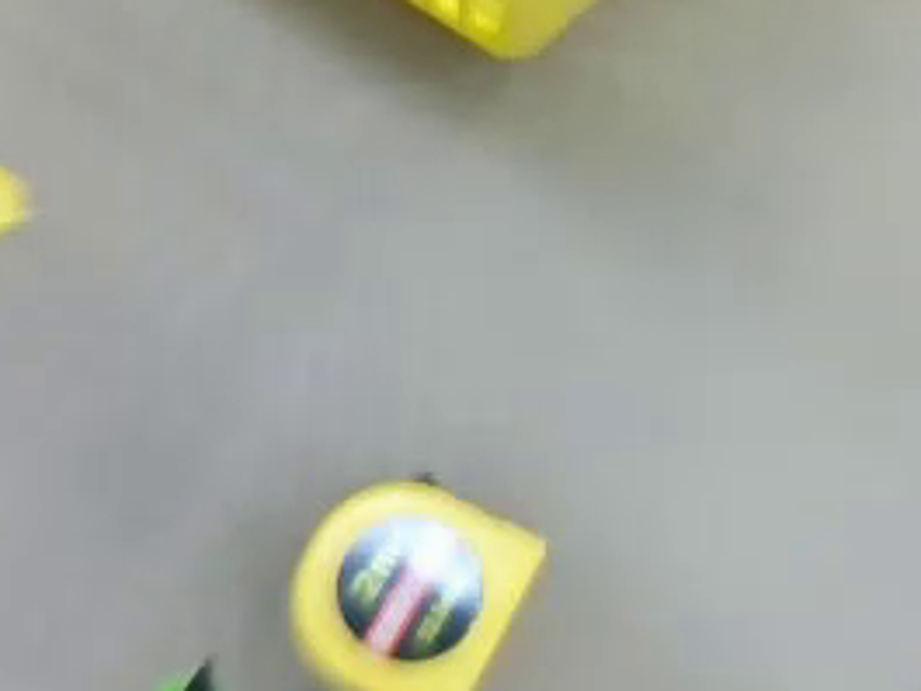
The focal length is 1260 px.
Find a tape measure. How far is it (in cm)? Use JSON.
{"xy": [408, 592], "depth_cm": 32.5}
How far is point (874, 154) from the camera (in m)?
0.383
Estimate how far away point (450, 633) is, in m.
0.325
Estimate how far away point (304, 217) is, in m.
0.353
